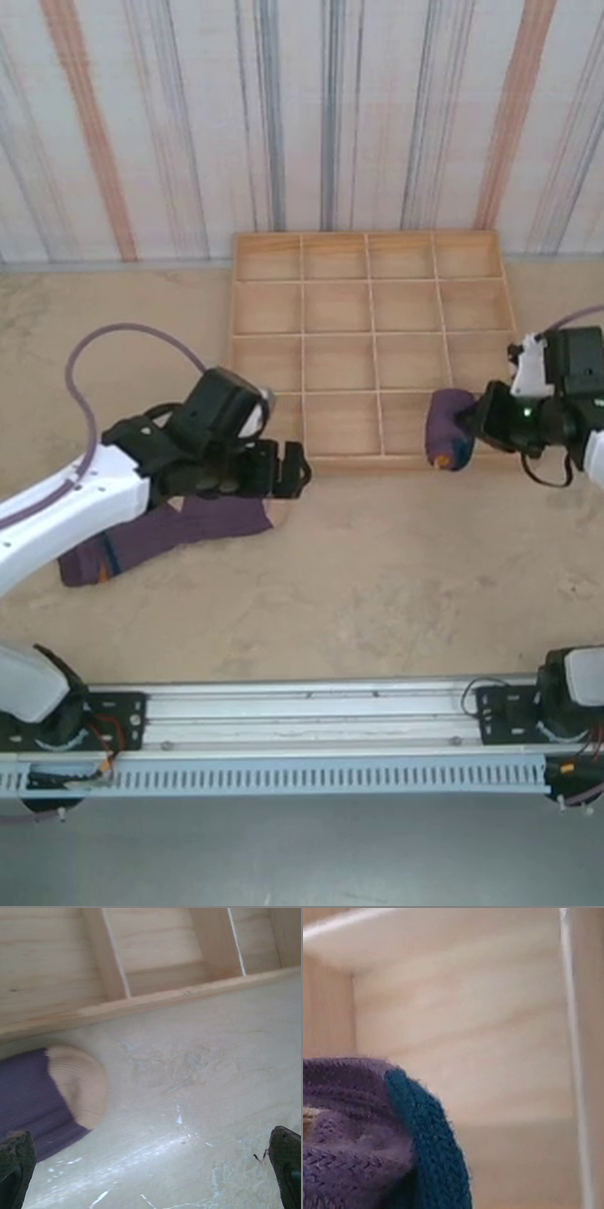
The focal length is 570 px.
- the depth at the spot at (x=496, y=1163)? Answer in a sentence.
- The depth is 22.7 cm.
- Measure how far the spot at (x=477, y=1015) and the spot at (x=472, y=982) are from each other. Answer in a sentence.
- They're about 1.4 cm apart.
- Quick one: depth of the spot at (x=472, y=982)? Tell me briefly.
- Looks like 23.9 cm.
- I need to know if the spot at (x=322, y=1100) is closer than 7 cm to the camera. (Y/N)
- N
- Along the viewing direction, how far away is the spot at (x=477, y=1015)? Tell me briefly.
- Depth: 23.7 cm.
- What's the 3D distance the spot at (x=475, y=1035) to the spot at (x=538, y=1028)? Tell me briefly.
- Straight line: 2.5 cm.
